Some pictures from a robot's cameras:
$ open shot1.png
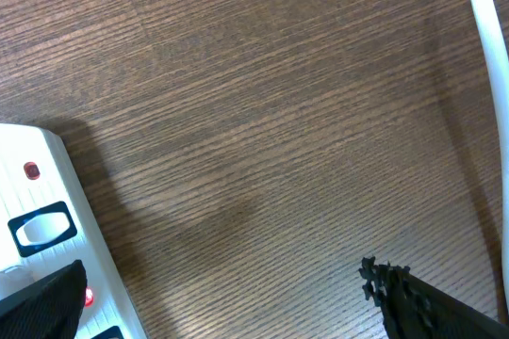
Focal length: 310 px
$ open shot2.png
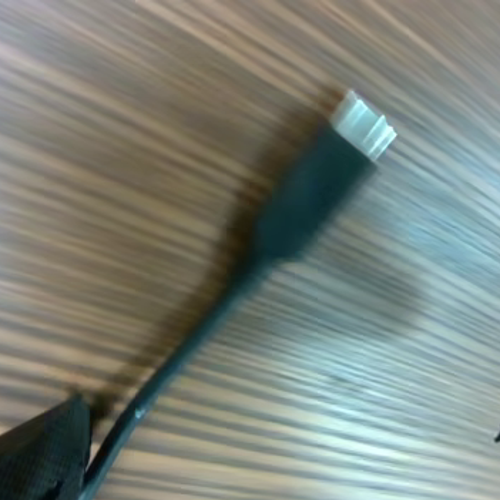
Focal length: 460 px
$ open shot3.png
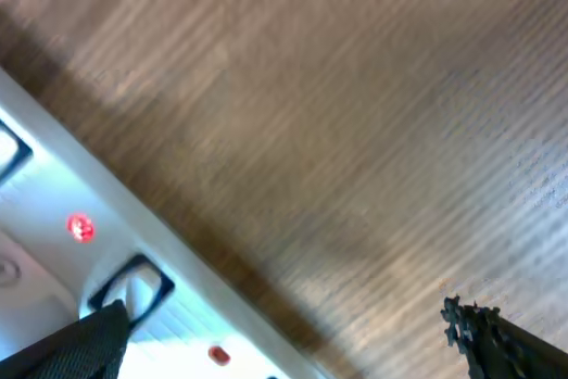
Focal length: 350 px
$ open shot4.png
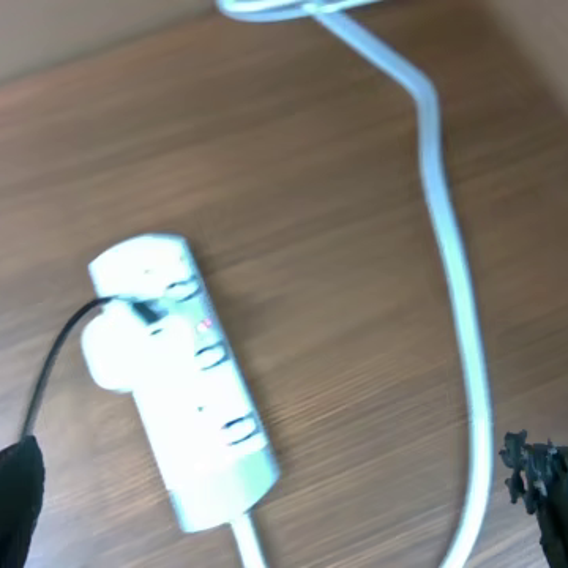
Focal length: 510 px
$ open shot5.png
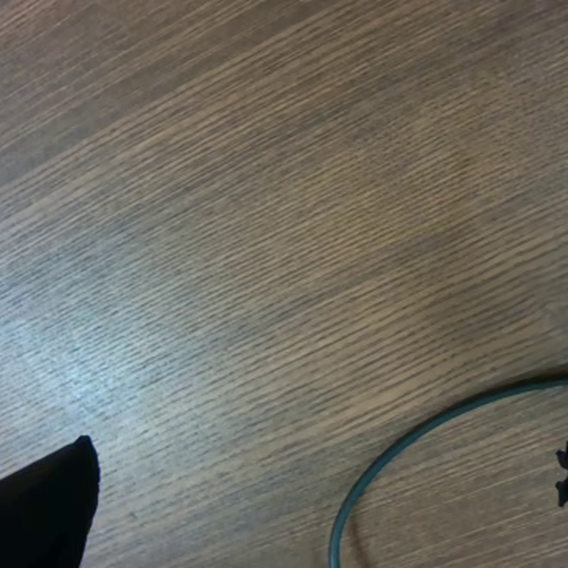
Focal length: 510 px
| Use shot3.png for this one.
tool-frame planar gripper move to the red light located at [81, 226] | 6.0 centimetres left and 2.3 centimetres up |
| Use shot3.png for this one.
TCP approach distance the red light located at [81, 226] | 1.3 centimetres |
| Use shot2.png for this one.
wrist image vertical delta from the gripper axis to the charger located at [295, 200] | 4.5 centimetres up |
